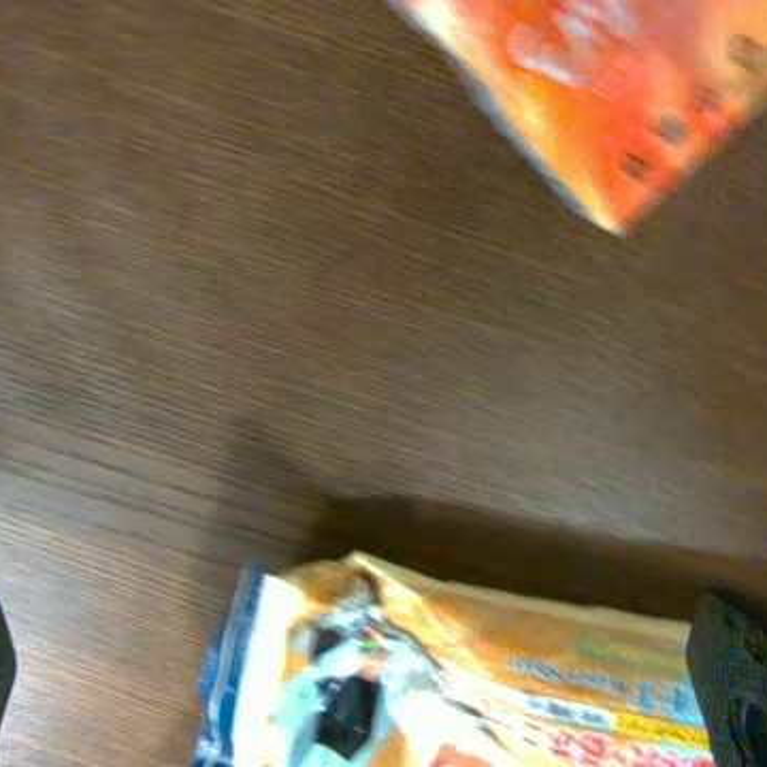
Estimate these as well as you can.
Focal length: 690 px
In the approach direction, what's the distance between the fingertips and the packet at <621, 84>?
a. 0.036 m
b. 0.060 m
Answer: b
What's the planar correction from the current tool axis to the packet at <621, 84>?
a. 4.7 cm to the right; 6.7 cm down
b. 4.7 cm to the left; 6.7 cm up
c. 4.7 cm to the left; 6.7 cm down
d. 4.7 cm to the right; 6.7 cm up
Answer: d
